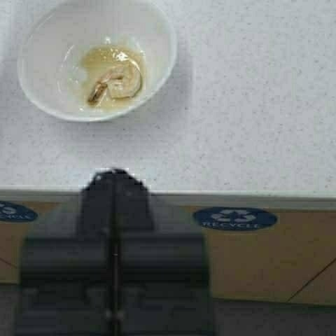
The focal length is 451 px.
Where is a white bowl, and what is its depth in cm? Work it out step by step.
Pixel: (45, 77)
Edges: (17, 60), (175, 60)
Span in pixels = 175 - 17 = 158 px
Physical span ~ 14.7 cm
Distance from the camera = focal length * physical span / span in pixels = 451 * 14.7 / 158 = 42.0 cm
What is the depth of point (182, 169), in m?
0.402
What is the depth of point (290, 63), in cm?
41.8
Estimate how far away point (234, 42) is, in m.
0.435
